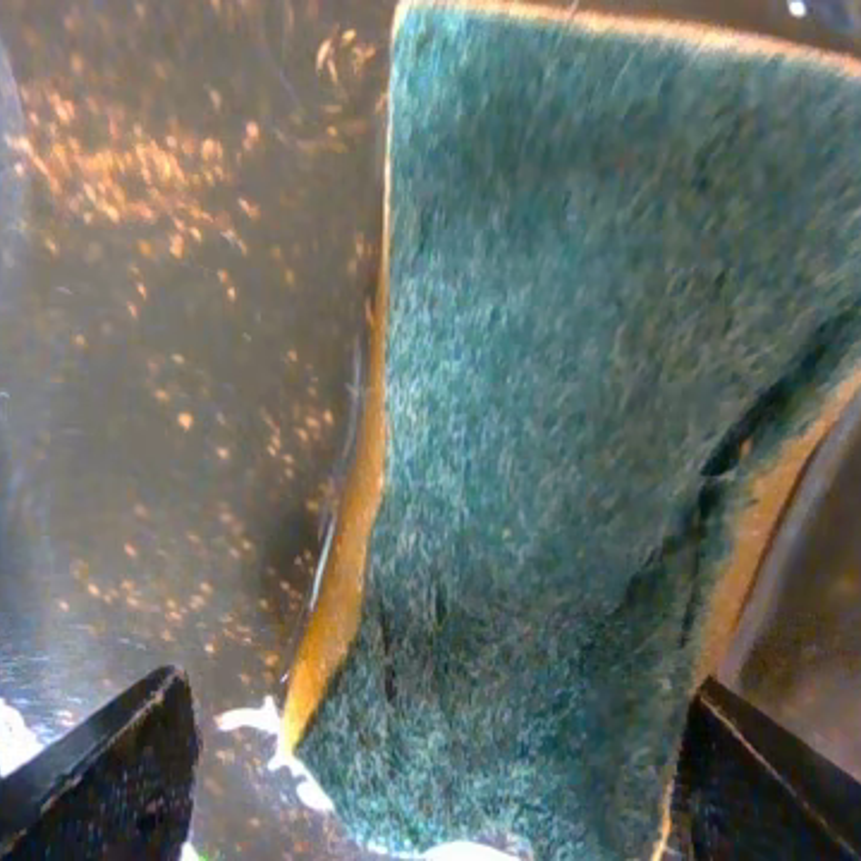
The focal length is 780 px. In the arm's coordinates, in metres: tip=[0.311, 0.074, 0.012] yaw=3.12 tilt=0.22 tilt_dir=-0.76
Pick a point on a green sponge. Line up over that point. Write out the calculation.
Green sponge: at (625, 455)
Spot straight below the gripper: (433, 679)
Error right in the image ≈ 0.022 m
Error up in the image ≈ 0.030 m
Image right, in the arm's axes = (cos(yaw), sin(yaw)) = (cos(3.12), sin(3.12)) = (-1.000, 0.022)
Image up, in the arm's axes = (-sin(yaw), cos(yaw)) = (-0.022, -1.000)
Move = error right × image right + error up × image up = 0.022 × (-1.000, 0.022) + 0.030 × (-0.022, -1.000) = (-0.023, -0.030) m
New position = tip + move = (0.311, 0.074) + (-0.023, -0.030) = (0.288, 0.044) m
Length of the move = √((-0.023)² + (-0.030)²) = 0.038 m
Already lined up (within 0.02 m)? 0.038 ≥ 0.02, so no
